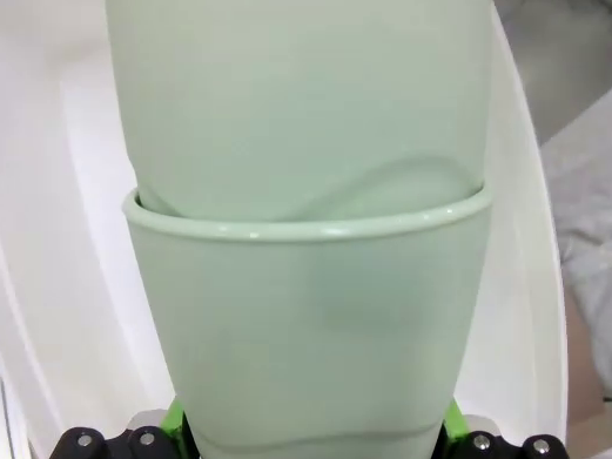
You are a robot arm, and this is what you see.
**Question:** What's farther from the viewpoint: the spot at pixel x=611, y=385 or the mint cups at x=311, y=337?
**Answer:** the spot at pixel x=611, y=385

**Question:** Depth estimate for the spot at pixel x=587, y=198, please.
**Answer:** 494 millimeters

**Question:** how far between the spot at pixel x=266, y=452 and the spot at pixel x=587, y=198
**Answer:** 582 millimeters

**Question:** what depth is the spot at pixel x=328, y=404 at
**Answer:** 72 millimeters

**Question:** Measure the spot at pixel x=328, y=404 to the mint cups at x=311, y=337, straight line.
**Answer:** 16 millimeters

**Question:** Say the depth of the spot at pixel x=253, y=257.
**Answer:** 60 millimeters

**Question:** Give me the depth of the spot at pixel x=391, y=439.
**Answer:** 80 millimeters

